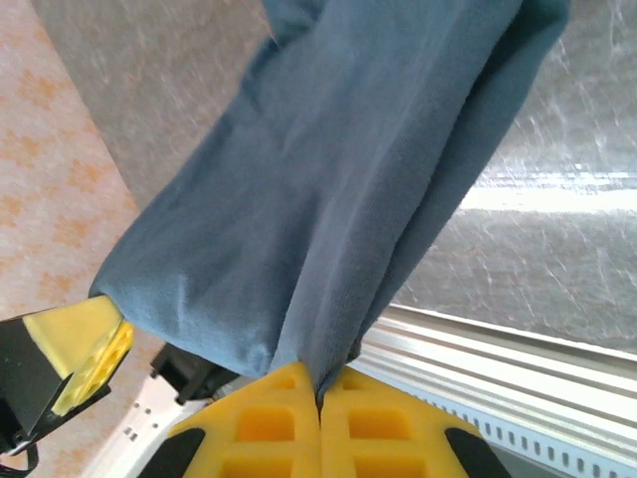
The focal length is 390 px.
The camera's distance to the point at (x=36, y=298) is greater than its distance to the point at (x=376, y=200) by 510 millimeters.
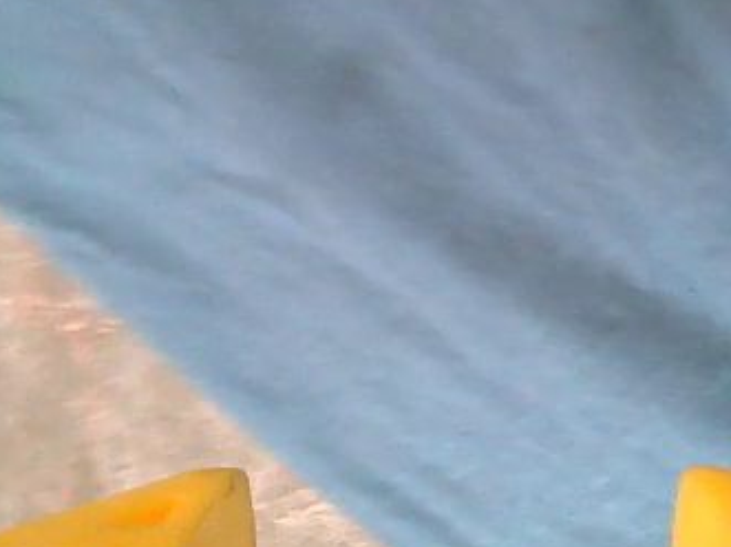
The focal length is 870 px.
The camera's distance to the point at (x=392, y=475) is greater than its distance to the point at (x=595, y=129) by 94 millimeters.
